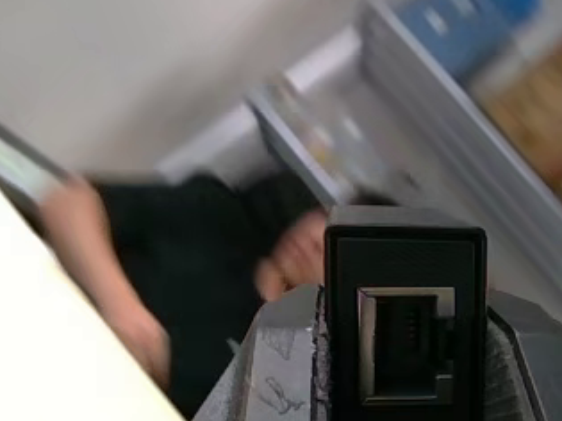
How far back from the lens is the spot at pixel (x=370, y=391)?
A: 3.2 inches
B: 1.8 inches
Answer: A
distance the spot at pixel (x=405, y=420) and the spot at pixel (x=502, y=345)
Answer: 0.6 inches
What is the true 3D distance from the spot at pixel (x=454, y=414) to the spot at pixel (x=405, y=220)?
Answer: 1.0 inches
From where this photo was taken, how far away is the spot at pixel (x=405, y=220)?
A: 12.5 inches
B: 3.5 inches
C: 1.9 inches
D: 6.6 inches
Answer: B
Estimate the camera's range to the spot at pixel (x=502, y=345).
A: 5.6 inches
B: 10.1 inches
C: 3.1 inches
Answer: C
depth of the spot at pixel (x=405, y=420)
A: 3.2 inches
B: 1.5 inches
Answer: A
What's the depth to the spot at pixel (x=197, y=420)?
A: 2.8 inches
B: 1.4 inches
C: 0.7 inches
Answer: A
